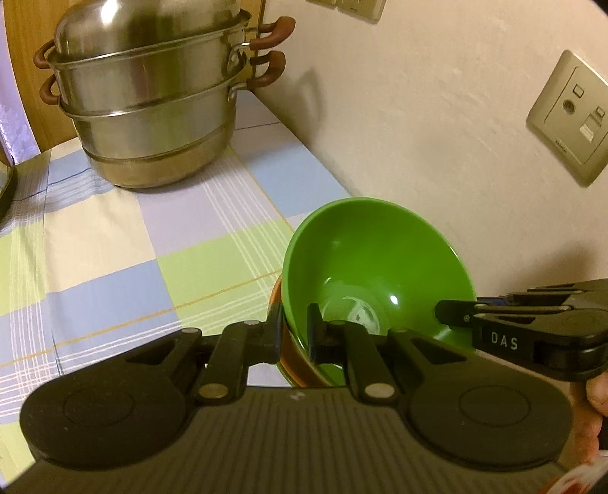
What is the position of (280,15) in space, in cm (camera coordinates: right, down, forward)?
(-3.1, -42.2, 40.7)

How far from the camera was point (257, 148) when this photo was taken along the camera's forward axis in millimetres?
457

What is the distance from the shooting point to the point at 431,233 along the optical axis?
19.3cm

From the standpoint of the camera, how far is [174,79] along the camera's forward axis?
0.829 feet

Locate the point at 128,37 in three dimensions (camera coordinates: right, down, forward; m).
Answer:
(-0.172, -0.206, 0.194)

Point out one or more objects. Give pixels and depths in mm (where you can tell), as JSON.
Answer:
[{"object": "wall", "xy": [418, 134], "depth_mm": 292}, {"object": "socket plate", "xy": [569, 114]}, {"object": "checked tablecloth", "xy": [113, 247], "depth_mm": 311}, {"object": "green bowl", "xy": [375, 263], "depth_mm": 217}, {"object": "orange bowl", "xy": [293, 358]}, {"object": "stacked steel steamer pot", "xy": [151, 110], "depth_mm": 263}]

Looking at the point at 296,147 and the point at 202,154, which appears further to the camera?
the point at 296,147

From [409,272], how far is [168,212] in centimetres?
30.6

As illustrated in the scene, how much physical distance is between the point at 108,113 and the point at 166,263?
194mm

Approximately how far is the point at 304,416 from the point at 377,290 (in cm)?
18.2

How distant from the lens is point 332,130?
0.424 meters

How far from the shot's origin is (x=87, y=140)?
0.921ft

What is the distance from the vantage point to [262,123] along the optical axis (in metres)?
0.505

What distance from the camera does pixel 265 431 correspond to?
47 millimetres

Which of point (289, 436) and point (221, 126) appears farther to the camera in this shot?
point (221, 126)

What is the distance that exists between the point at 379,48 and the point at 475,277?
11.93 inches

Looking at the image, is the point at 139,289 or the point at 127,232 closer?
the point at 139,289

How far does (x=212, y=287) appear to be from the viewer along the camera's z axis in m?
0.307
